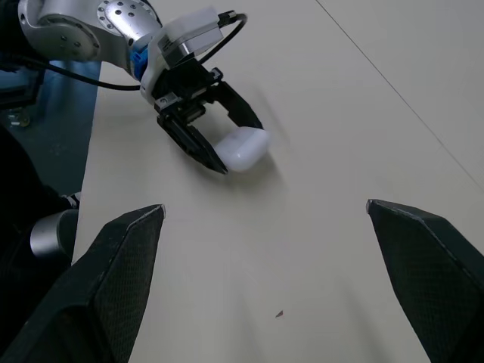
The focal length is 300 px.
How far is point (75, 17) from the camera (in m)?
0.27
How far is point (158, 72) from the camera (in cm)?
26.0
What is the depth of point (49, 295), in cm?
5.7
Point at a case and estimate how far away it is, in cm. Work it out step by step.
Pixel: (246, 147)
Endpoints: (223, 162), (266, 131)
Size in the image = √((266 − 223)² + (162 − 131)²) = 53 px
Actual size ≈ 5.2 cm
Distance from the camera = focal length × actual size / size in the image = 300 × 5.2 / 53 = 29.4 cm
